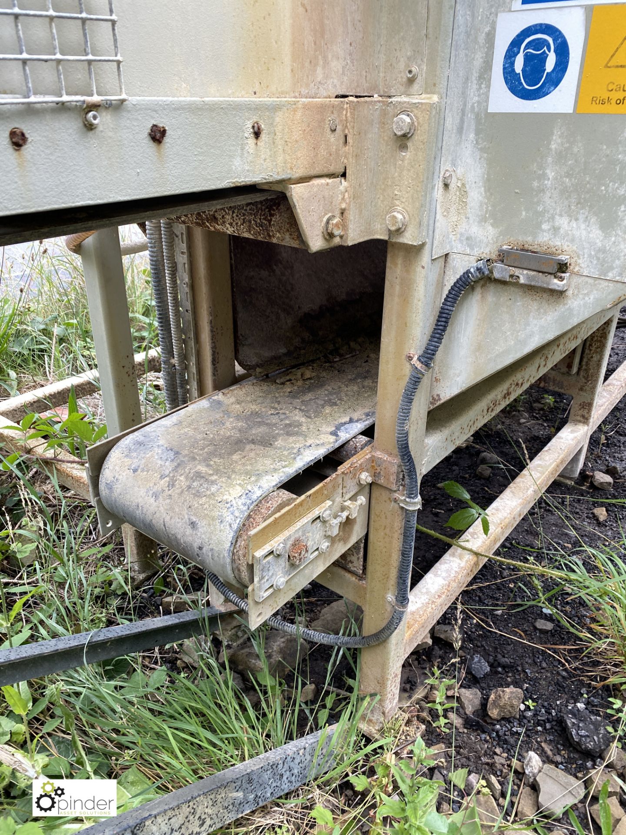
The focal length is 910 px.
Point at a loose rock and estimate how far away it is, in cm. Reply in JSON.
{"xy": [274, 653], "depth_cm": 165.3}
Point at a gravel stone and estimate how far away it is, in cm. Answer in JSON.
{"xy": [585, 730], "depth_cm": 155.1}
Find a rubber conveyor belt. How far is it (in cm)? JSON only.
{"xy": [234, 453], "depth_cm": 130.5}
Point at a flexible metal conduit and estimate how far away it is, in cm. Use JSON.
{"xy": [408, 477], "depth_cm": 128.8}
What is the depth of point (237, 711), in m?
1.49
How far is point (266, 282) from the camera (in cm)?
156.4
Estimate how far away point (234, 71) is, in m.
0.97
